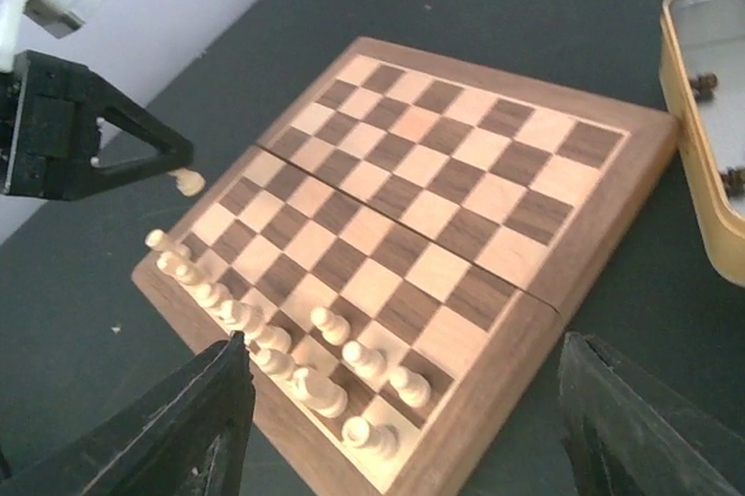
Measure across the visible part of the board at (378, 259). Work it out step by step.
Physical span ≈ 28.6 cm
Opposite edges: (265, 435), (501, 72)
Apparent span = √((501 − 265)² + (435 − 72)²) = 433 px
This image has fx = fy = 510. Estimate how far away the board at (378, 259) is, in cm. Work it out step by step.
Depth = focal length × physical span ÷ apparent span = 510 × 28.6 ÷ 433 = 33.7 cm
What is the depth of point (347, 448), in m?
0.257
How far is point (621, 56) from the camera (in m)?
0.380
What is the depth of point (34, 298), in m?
0.468
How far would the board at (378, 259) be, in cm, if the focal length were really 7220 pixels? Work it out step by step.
Depth = focal length × physical span ÷ apparent span = 7220 × 28.6 ÷ 433 = 476.9 cm
